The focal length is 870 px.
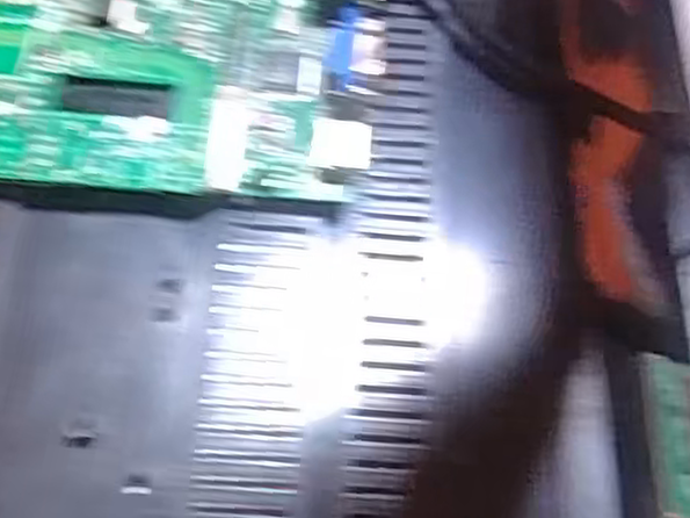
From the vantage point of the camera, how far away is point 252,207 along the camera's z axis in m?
0.233

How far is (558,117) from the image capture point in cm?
25.2

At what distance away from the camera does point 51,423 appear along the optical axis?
8.31 inches

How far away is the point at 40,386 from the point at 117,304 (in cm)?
2.7

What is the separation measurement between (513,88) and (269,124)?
7.5cm

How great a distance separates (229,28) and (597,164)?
116mm

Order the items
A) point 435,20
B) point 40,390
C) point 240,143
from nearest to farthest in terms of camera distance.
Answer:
point 40,390
point 240,143
point 435,20

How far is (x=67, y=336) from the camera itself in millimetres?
219

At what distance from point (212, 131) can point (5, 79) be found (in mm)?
61

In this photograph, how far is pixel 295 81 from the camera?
0.246m

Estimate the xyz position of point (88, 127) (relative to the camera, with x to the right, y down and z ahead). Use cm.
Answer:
(-7.1, -3.7, 23.6)

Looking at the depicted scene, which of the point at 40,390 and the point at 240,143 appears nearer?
the point at 40,390

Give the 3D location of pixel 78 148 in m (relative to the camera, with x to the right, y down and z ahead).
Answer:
(-0.073, -0.030, 0.233)

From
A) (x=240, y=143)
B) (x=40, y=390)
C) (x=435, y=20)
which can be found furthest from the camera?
(x=435, y=20)

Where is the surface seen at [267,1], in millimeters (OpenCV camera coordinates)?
(-24, -79, 258)

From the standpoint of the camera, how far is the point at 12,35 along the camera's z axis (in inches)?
9.69

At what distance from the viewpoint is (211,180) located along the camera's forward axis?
9.13 inches

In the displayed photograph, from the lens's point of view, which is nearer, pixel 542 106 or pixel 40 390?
pixel 40 390

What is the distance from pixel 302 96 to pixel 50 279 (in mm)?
84

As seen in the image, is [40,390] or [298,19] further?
[298,19]

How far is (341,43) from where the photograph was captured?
0.247m

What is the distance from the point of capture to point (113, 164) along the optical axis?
23.2 centimetres
